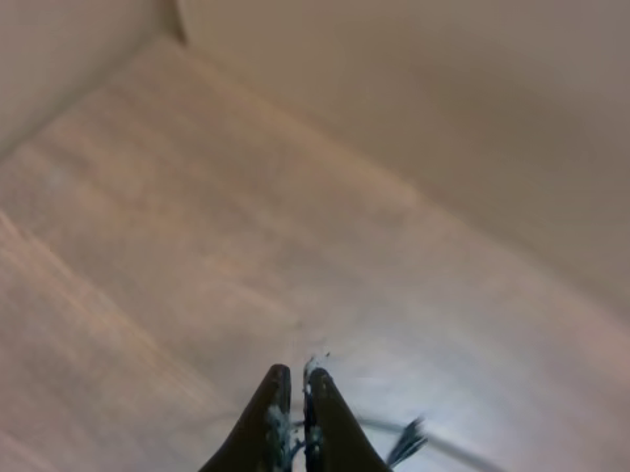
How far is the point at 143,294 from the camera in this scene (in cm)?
52.0

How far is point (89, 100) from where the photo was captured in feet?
2.089

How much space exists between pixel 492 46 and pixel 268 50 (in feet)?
1.020

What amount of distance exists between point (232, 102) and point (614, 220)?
52.3 cm

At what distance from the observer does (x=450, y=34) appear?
0.415 m

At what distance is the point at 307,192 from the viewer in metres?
0.598

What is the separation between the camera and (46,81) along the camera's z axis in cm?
58.6

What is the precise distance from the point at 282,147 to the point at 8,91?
0.374m

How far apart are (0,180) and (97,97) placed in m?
0.183

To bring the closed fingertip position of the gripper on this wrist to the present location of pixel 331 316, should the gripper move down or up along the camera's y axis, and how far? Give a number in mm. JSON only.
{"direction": "down", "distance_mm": 66}

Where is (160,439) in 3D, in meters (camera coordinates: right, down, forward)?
(-0.168, 0.222, 0.455)

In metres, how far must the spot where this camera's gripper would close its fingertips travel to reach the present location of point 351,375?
0.427

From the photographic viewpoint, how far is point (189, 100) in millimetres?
651

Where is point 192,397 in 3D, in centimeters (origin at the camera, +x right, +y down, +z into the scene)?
(-13.9, 18.3, 47.5)

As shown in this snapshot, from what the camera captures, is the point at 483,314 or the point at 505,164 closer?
the point at 505,164

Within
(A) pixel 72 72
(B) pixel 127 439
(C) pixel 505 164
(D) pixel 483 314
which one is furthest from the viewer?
(A) pixel 72 72

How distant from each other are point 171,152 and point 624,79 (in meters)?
0.527

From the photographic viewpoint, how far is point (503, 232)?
1.900 ft

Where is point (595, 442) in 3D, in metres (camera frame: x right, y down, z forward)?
(0.319, 0.236, 0.490)

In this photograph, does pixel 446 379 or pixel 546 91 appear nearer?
pixel 546 91

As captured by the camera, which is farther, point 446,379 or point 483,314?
point 483,314

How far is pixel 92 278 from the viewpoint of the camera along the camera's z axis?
0.523 metres

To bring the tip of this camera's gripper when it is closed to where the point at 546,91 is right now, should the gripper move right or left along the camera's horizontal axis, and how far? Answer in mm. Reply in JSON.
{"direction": "right", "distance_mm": 219}

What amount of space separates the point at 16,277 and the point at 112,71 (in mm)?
349

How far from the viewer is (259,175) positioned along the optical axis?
1.981 ft

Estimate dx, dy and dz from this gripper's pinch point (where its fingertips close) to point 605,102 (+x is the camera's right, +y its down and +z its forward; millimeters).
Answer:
(256, -150, 279)

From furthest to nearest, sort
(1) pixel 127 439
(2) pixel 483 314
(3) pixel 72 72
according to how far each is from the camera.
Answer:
(3) pixel 72 72
(2) pixel 483 314
(1) pixel 127 439
